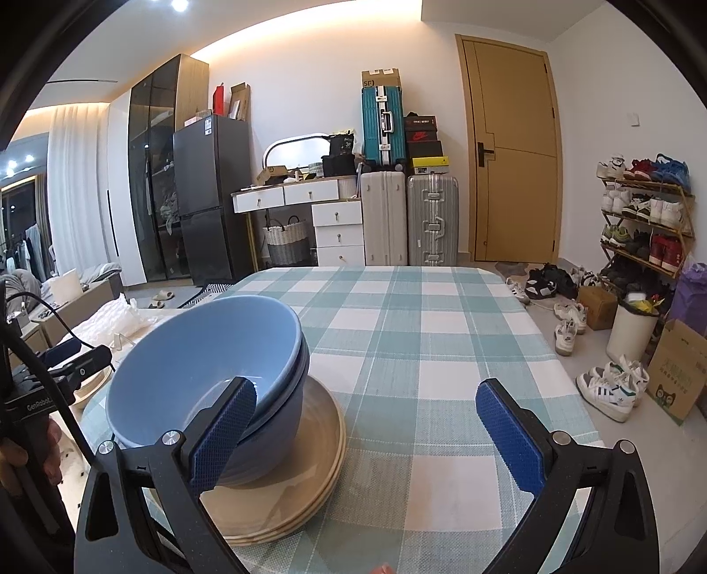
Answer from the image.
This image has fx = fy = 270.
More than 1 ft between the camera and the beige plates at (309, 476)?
No.
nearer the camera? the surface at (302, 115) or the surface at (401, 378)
surface at (401, 378)
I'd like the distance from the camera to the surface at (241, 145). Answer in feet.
6.2
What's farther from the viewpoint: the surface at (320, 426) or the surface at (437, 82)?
surface at (437, 82)
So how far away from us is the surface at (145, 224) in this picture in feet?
6.9
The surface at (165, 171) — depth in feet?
6.1
